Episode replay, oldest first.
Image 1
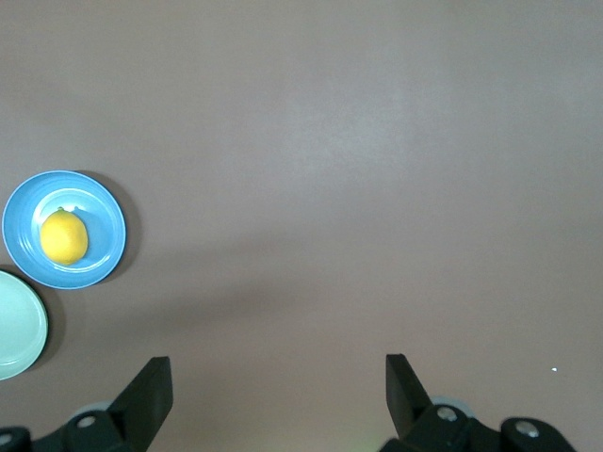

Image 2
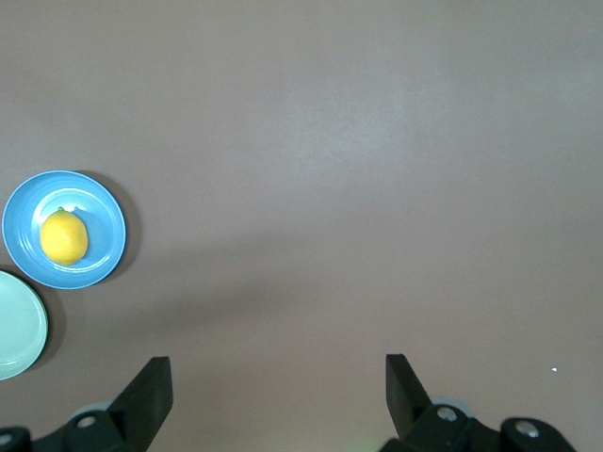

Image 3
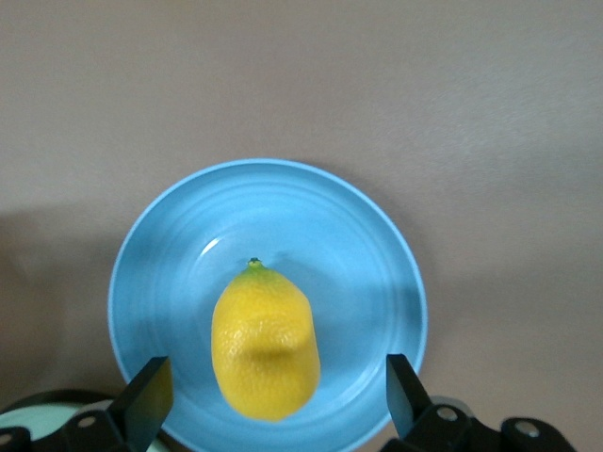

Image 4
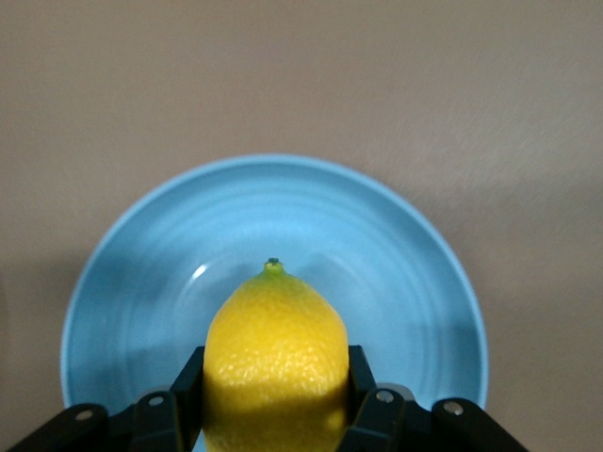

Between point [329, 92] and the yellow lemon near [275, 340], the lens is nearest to the yellow lemon near [275, 340].
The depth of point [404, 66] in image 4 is 0.19 metres.
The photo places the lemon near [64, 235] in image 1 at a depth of 0.56 metres.
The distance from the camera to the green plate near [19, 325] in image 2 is 0.62 metres.
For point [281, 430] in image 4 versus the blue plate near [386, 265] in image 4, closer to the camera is point [281, 430] in image 4.
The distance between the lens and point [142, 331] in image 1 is 0.64 metres.
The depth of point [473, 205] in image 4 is 0.19 metres.
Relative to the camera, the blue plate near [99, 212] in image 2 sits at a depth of 0.60 metres.
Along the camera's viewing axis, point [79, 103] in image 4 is 0.19 metres out.
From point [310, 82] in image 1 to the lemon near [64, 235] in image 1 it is 0.46 metres.
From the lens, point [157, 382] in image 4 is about 0.18 metres away.
